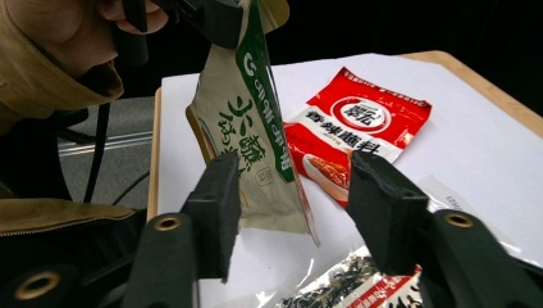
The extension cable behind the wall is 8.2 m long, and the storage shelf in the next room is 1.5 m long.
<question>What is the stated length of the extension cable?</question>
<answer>8.2 m.</answer>
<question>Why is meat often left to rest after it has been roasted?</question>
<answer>Resting allows the juices to redistribute, so that the meat stays moist when it is carved.</answer>
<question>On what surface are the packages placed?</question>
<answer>A white tabletop with a wooden edge.</answer>
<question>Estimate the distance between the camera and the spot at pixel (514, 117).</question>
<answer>about 423 millimeters</answer>
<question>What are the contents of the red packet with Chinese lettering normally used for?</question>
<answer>They are normally used as a spicy dipping seasoning for food.</answer>
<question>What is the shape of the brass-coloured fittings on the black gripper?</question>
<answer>Round, like rings.</answer>
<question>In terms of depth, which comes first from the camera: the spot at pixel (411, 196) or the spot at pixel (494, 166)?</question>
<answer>the spot at pixel (411, 196)</answer>
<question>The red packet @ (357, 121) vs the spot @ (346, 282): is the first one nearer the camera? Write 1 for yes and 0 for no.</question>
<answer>0</answer>
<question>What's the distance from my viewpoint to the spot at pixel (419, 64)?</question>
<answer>about 515 millimeters</answer>
